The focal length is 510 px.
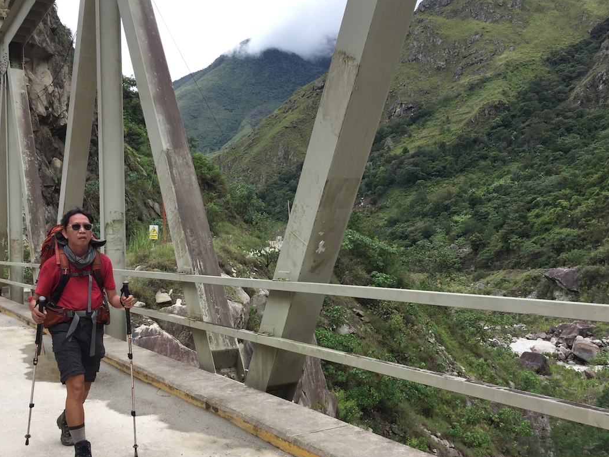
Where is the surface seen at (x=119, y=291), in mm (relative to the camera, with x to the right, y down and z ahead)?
(-2608, 887, 7063)

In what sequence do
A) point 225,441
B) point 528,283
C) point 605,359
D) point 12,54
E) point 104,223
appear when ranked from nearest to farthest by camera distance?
point 225,441 < point 104,223 < point 12,54 < point 605,359 < point 528,283

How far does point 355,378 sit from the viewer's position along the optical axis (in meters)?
9.85

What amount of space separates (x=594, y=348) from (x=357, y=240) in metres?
14.9

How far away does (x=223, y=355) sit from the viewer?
5.01 metres

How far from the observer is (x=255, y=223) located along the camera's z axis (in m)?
25.1

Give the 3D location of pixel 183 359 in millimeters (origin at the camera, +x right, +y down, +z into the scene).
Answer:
(-1747, 1881, 7187)

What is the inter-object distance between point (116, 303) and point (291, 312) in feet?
4.03

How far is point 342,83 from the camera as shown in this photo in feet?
11.1

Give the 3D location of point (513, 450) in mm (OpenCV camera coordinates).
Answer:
(4790, 5103, 11480)

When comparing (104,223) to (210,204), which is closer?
(104,223)

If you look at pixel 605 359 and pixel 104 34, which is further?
pixel 605 359

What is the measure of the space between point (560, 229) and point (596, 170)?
54.1ft

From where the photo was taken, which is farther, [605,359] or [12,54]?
[605,359]

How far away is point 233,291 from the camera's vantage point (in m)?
9.54

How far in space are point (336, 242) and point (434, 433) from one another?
7.92m

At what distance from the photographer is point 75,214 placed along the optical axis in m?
3.24

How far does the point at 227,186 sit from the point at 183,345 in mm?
22726

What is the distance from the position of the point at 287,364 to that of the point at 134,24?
4.10m

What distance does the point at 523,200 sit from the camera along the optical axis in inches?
2604

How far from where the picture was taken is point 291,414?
138 inches

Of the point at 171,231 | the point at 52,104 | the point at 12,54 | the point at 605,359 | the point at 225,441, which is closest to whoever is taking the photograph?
the point at 225,441

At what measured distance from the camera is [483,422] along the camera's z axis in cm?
1193
